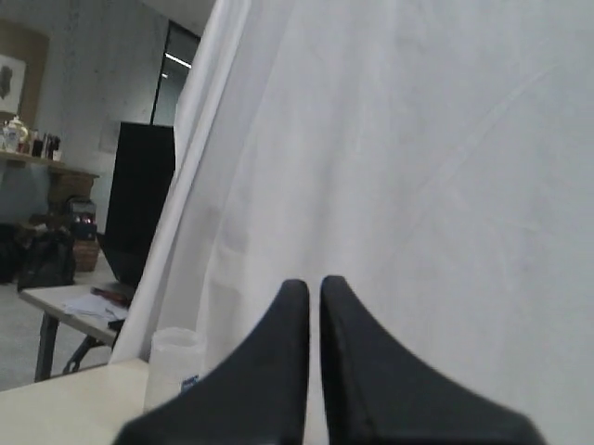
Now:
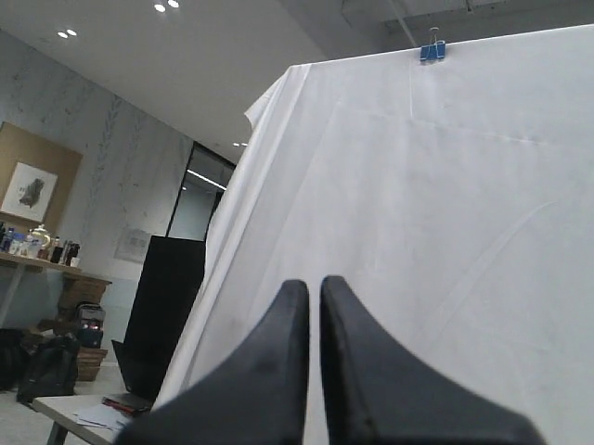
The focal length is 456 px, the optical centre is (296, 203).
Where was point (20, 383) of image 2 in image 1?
[20, 275]
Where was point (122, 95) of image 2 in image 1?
out of view
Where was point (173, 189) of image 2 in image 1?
[152, 76]
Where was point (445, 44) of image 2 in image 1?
out of view
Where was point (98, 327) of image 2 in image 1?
[91, 220]
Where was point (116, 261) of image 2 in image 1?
[101, 154]
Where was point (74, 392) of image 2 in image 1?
[74, 282]
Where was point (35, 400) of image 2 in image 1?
[24, 291]
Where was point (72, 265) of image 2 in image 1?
[55, 159]
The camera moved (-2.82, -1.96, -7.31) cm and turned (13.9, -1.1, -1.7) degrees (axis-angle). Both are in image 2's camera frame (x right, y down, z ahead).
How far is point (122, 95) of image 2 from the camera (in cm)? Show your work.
Same point in image 1: out of view, so can't triangulate
Depth by eye ≈ 557.0 cm
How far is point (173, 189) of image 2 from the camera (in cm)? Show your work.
Same point in image 1: (152, 76)
Lens distortion: small
Corrected for the turn = (152, 76) rotated by (-13.9, 1.1, 1.7) degrees = (169, 186)
Shift in x = 169 − 173 = -4 px, too small to triangulate
Depth by eye ≈ 621.2 cm
